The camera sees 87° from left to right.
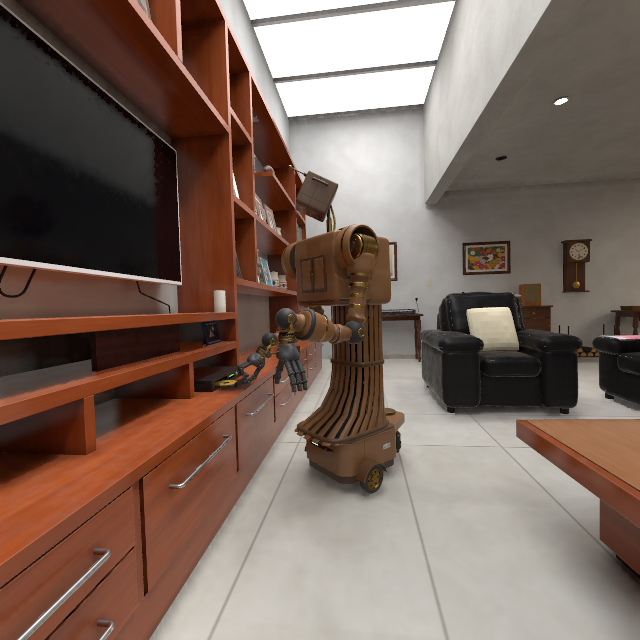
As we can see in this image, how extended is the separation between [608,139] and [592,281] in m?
2.140

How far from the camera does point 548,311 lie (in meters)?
4.720

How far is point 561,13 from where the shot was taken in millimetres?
1857

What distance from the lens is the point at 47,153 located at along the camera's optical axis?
107.7cm

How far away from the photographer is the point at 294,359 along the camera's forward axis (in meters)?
1.189

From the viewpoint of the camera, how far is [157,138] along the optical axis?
1.672m

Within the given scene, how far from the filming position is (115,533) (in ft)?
2.482

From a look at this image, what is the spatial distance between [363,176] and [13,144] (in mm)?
5032

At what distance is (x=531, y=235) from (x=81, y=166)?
18.705 feet

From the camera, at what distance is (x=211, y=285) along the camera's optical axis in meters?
2.016

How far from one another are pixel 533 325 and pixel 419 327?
5.085 ft

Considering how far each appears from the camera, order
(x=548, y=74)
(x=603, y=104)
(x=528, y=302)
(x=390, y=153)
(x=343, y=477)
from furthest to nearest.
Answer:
(x=390, y=153), (x=528, y=302), (x=603, y=104), (x=548, y=74), (x=343, y=477)

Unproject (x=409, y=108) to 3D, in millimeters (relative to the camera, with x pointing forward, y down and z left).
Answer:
(5236, -3276, -1386)

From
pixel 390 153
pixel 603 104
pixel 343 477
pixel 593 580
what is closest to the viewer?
pixel 593 580

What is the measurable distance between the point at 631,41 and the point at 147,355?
3625 mm

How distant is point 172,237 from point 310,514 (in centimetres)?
149.5

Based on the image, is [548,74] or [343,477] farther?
[548,74]

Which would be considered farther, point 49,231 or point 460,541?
point 460,541

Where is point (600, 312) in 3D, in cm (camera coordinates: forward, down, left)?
(506.2, -11.2, -420.1)

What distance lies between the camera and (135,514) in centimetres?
83.6

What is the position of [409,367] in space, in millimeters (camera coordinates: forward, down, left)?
(4646, 653, -1230)

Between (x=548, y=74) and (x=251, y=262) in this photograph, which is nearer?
(x=251, y=262)

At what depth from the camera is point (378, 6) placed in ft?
11.330
